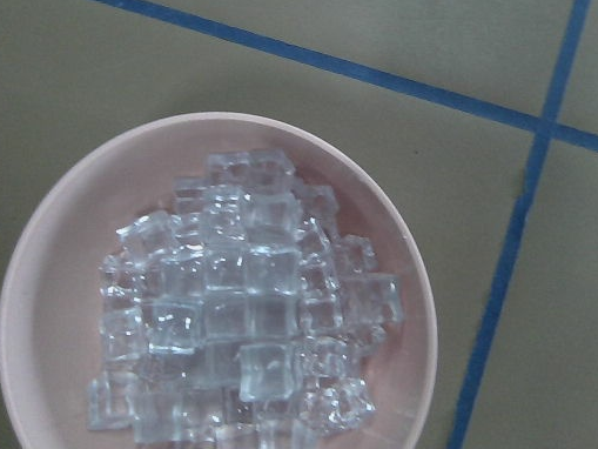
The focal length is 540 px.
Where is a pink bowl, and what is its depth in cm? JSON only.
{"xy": [48, 313], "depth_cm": 27.6}
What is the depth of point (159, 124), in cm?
25.6
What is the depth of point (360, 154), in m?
0.346
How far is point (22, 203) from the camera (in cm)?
36.0
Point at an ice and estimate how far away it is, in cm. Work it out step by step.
Location: (268, 369)
Edge pixels: (268, 343), (268, 399)
Span in pixels = 399 - 343 = 56 px
Physical span ≈ 2.8 cm
Depth = focal length × physical span / span in pixels = 540 × 2.8 / 56 = 27.0 cm
